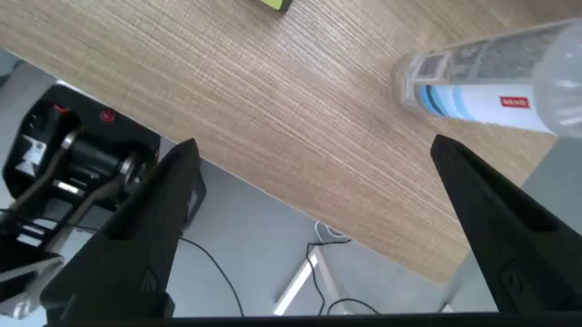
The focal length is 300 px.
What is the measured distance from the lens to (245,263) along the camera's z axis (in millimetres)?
1115

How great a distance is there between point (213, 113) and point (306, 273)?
989mm

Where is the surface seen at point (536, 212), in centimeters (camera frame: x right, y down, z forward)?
(6.7, 1.4, 8.1)

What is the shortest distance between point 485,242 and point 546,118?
9.1cm

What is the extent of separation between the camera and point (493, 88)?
0.520 ft

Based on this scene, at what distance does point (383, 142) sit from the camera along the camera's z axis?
29.5 cm

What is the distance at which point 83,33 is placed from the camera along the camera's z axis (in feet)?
0.77

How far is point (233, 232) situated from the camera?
1.08 m

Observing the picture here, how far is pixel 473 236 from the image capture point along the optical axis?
0.10 metres

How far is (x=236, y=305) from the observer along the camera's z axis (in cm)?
114.5

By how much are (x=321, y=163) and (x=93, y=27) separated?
0.22 metres

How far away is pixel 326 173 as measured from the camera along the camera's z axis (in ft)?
0.97

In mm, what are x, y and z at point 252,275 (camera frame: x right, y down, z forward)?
(-151, 431, 1130)

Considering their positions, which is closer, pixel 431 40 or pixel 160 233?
pixel 160 233

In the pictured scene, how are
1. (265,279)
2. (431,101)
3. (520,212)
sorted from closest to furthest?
1. (520,212)
2. (431,101)
3. (265,279)

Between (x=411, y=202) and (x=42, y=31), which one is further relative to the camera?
(x=411, y=202)

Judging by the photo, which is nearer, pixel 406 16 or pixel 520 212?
pixel 520 212

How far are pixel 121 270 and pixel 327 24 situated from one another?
0.828 ft

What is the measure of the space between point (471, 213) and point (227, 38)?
22.7 centimetres

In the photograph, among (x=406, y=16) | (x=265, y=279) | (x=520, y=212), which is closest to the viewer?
(x=520, y=212)

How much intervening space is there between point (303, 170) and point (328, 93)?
7.7 cm

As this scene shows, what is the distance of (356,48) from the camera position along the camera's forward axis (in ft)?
0.88

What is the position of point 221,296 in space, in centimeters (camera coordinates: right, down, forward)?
(-26.8, 51.0, 112.6)
